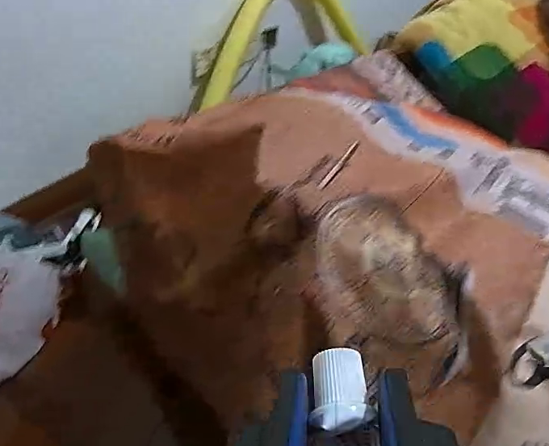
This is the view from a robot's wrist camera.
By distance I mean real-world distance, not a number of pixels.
Prompt: distance between point (x=263, y=53) and point (x=223, y=177)?
Response: 1080 millimeters

Prompt: Tell me the distance from the viewpoint to point (x=480, y=268).
Response: 403 millimeters

Prompt: Give the depth of point (x=85, y=103) relative to the camera.
Response: 1072 millimeters

Prompt: Let me know the depth of point (x=263, y=53).
Response: 1418 millimeters

